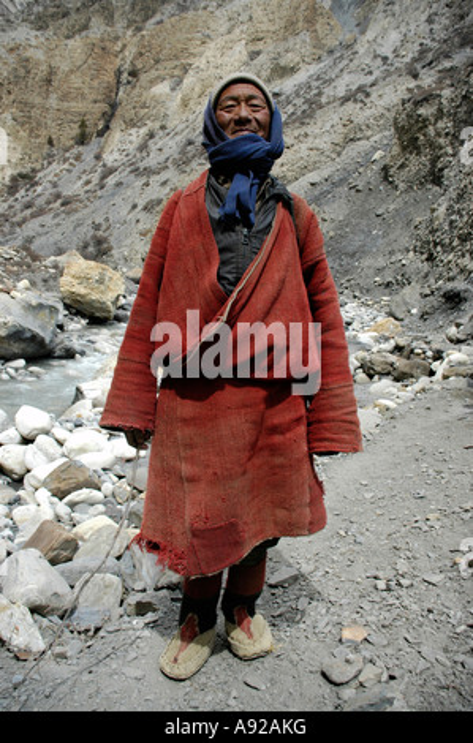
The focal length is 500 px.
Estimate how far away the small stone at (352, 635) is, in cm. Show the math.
Endpoints: (340, 634), (368, 634)
Real size ≈ 9.2 cm
Size in the image = 368 − 340 = 28 px
Depth = focal length × real size ÷ size in the image = 500 × 9.2 ÷ 28 = 164.3 cm
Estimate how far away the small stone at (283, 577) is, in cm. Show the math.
Endpoints: (268, 586), (297, 569)
Real size ≈ 13.9 cm
Size in the image = √((297 − 268)² + (586 − 569)²) = 34 px
Depth = focal length × real size ÷ size in the image = 500 × 13.9 ÷ 34 = 204.4 cm
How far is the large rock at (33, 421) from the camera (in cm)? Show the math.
Endpoints: (14, 423), (53, 423)
Real size ≈ 31.4 cm
Size in the image = 53 − 14 = 39 px
Depth = focal length × real size ÷ size in the image = 500 × 31.4 ÷ 39 = 402.6 cm
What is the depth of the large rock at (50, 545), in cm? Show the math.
Endpoints: (34, 531), (73, 556)
Real size ≈ 21.3 cm
Size in the image = √((73 − 34)² + (556 − 531)²) = 46 px
Depth = focal length × real size ÷ size in the image = 500 × 21.3 ÷ 46 = 231.5 cm
